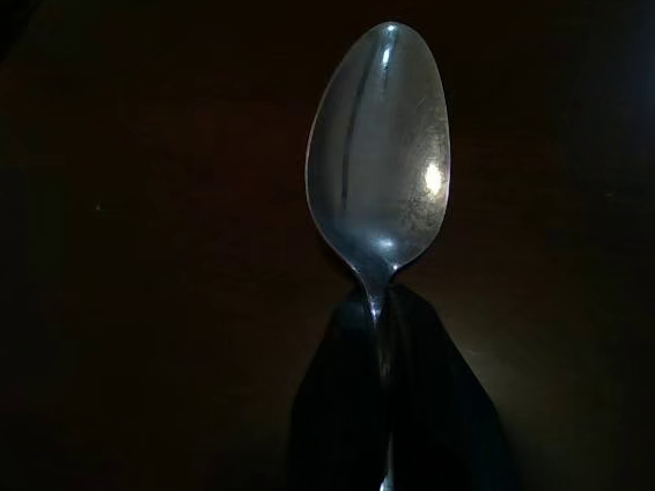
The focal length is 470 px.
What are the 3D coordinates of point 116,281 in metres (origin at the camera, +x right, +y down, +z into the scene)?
(-0.055, 0.009, 0.123)

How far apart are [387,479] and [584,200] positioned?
0.084m

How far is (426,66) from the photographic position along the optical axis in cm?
12.0

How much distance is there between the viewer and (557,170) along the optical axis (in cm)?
12.1

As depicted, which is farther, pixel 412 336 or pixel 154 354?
pixel 154 354

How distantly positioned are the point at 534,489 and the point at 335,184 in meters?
0.077

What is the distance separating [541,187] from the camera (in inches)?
4.70

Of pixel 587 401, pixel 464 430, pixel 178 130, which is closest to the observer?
pixel 464 430

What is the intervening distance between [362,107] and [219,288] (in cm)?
5.7

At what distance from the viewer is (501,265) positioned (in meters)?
0.113

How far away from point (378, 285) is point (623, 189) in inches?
2.65

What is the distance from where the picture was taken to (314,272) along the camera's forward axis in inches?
4.60

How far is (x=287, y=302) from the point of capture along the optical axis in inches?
4.53

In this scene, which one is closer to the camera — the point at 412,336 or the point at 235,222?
the point at 412,336

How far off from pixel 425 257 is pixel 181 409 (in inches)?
2.61

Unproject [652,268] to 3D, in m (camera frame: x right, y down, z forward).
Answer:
(0.075, 0.005, 0.110)

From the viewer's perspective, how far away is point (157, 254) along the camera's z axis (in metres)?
0.124

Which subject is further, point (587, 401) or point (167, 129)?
point (167, 129)

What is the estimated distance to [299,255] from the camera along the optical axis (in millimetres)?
120

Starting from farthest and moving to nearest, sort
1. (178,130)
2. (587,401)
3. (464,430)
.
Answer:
(178,130), (587,401), (464,430)

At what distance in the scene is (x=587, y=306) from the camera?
4.24 inches

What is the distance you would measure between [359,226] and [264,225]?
28 mm

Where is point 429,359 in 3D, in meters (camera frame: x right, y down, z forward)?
(0.017, 0.019, 0.077)
